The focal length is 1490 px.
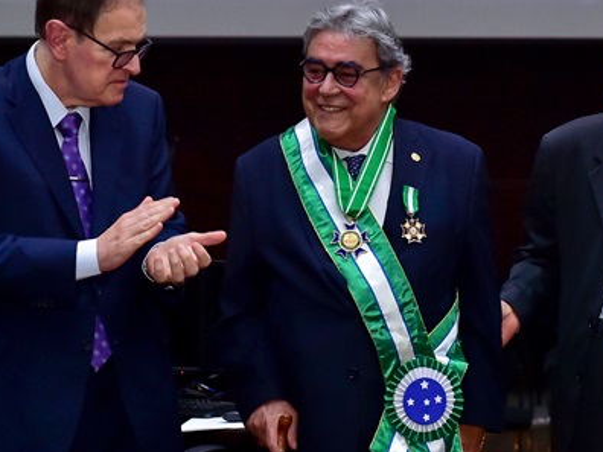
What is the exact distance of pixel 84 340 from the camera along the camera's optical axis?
9.09 ft

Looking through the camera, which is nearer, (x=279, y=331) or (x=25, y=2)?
(x=279, y=331)

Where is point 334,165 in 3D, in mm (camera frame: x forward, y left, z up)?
(2883, -63, 118)

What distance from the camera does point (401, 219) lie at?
288cm

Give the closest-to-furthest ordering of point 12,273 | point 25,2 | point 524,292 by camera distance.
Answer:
point 12,273
point 524,292
point 25,2

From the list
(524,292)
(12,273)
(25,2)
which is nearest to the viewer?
(12,273)

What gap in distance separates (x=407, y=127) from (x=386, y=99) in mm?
104

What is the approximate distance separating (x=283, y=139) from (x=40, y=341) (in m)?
0.62

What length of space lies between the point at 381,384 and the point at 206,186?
374 cm

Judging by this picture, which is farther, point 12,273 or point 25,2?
point 25,2

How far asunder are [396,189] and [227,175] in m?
3.68

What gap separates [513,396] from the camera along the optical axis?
20.7 ft

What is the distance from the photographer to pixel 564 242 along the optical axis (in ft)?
10.2

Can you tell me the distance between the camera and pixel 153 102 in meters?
3.01

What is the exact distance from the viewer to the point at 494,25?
19.9 ft

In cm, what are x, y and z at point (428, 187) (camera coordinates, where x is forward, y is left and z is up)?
(290, -25, 7)

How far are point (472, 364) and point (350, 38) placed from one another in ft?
2.25

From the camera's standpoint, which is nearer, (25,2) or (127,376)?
(127,376)

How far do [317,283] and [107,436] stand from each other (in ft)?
1.60

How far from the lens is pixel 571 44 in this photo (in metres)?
6.20

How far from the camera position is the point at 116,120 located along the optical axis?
290 cm

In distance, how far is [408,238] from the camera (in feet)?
9.40

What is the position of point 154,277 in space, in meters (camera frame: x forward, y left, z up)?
(2.72, 0.27, -0.09)
